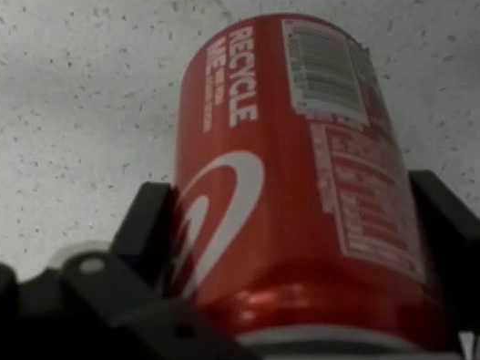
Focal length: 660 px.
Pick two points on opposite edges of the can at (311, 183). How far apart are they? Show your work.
Actual size ≈ 5.1 cm
Edges: (175, 185), (408, 183)
Size in the image = sqrt((408 - 175)^2 + (185 - 183)^2) = 233 px
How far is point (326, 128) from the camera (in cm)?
14.4
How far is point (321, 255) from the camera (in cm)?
11.9
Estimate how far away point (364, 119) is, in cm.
15.1
